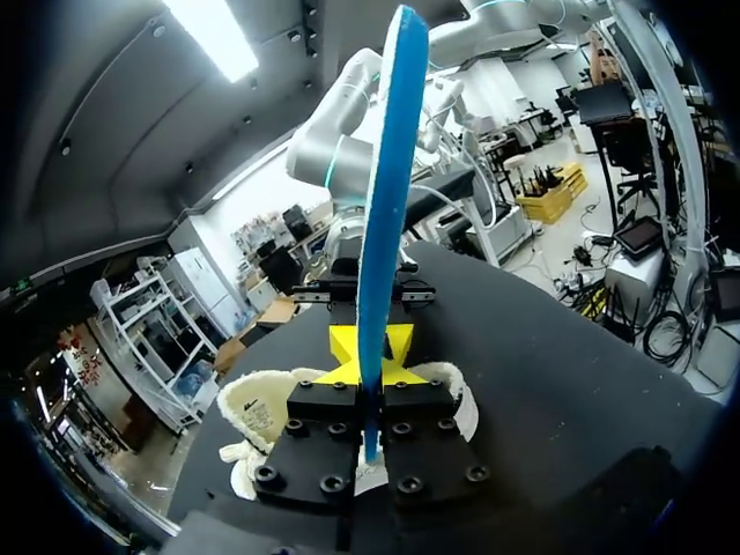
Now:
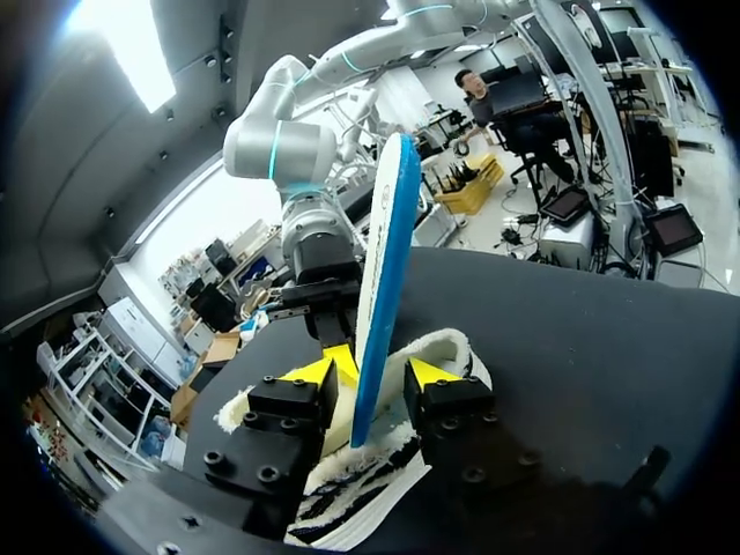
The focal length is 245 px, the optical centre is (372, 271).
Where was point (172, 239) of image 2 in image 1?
[250, 200]
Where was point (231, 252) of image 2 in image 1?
[309, 219]
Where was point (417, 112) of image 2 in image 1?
[509, 106]
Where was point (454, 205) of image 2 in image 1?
[534, 210]
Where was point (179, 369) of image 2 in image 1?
[236, 321]
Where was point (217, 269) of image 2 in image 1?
[292, 234]
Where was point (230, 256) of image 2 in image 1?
[307, 222]
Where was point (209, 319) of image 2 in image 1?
[275, 280]
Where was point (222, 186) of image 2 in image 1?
hidden
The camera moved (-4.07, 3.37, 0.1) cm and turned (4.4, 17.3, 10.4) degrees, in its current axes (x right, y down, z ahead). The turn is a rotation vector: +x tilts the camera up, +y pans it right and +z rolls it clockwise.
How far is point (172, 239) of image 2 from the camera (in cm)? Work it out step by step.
Same point in image 1: (250, 200)
Lens distortion: too large to triangulate
Estimated depth ≈ 340.5 cm
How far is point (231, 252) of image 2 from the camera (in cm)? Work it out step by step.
Same point in image 1: (309, 219)
Lens distortion: too large to triangulate
Estimated depth ≈ 392.1 cm
